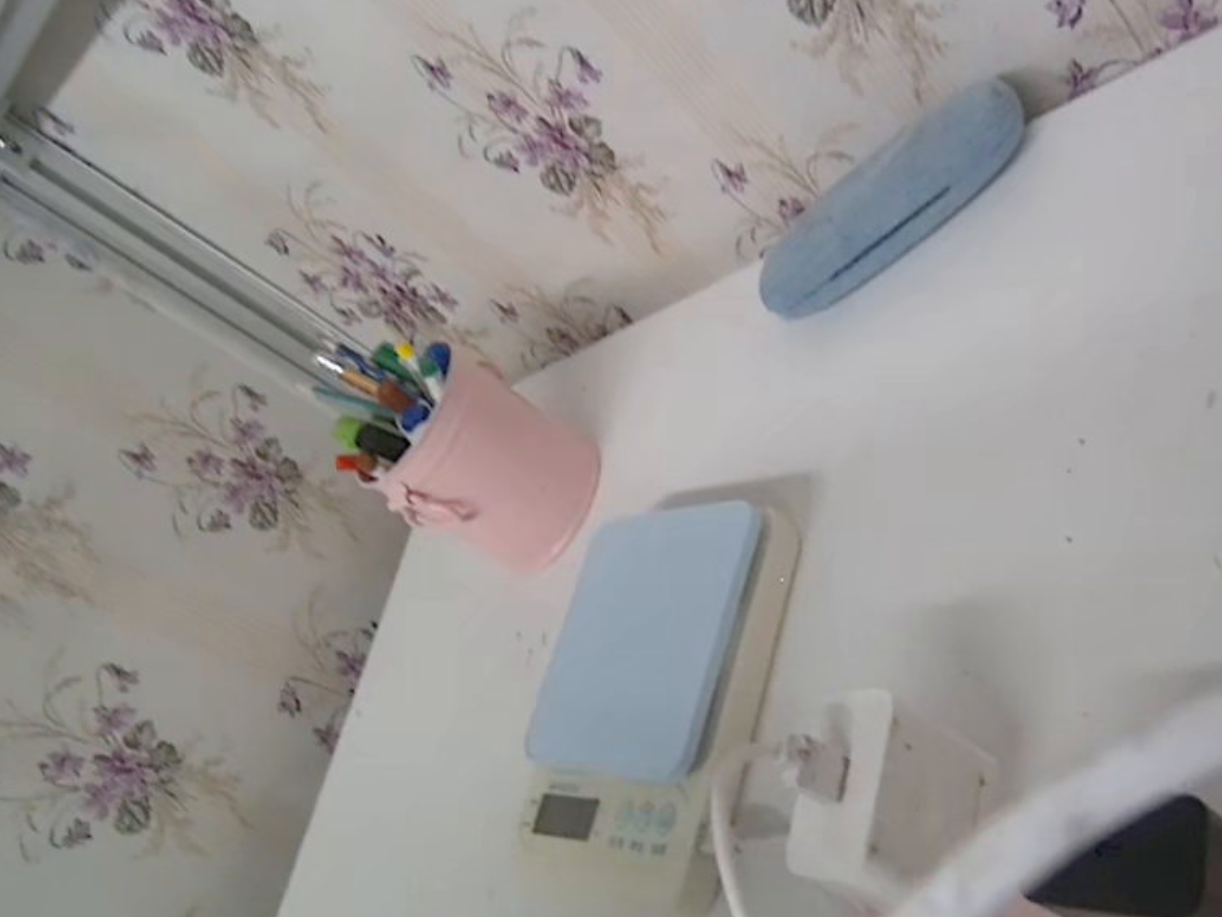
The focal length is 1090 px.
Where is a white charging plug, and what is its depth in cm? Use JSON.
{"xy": [875, 828], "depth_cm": 31.4}
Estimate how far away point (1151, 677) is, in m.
0.368
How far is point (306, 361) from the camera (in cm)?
87.6
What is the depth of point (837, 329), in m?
0.581
